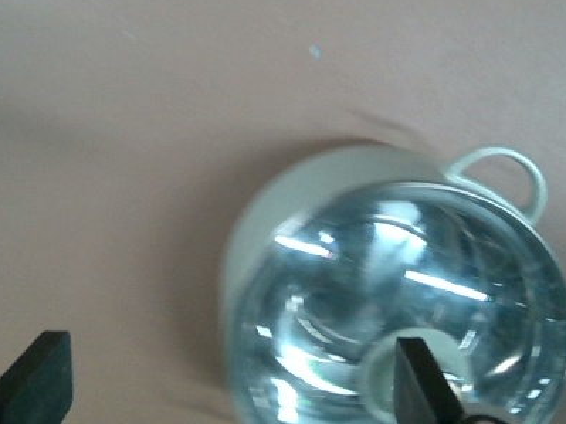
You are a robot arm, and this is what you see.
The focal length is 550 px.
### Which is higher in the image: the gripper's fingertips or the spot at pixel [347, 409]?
the gripper's fingertips

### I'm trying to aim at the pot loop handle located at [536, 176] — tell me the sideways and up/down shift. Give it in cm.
25 centimeters right / 2 centimeters up

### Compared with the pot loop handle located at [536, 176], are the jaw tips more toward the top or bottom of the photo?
bottom

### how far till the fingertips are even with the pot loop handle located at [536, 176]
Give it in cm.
33 centimeters

